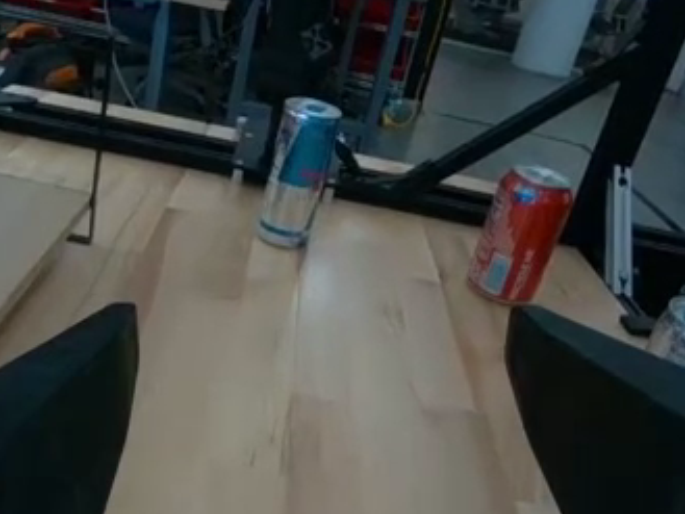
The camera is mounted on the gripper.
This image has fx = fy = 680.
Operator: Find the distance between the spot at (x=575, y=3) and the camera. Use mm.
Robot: 4667 mm
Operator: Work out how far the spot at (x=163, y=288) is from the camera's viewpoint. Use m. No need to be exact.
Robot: 0.53 m
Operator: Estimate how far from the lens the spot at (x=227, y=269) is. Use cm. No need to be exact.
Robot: 59 cm
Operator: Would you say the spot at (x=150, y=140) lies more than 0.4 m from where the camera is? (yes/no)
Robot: Yes
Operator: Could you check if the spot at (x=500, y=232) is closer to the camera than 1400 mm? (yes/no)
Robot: Yes
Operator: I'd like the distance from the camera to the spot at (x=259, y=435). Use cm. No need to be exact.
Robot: 42 cm
